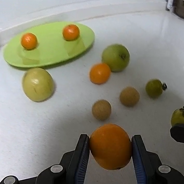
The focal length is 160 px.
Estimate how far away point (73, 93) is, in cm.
25.0
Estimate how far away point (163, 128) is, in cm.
21.2
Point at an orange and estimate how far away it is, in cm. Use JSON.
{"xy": [110, 146], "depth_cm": 10.7}
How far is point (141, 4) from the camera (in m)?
0.56
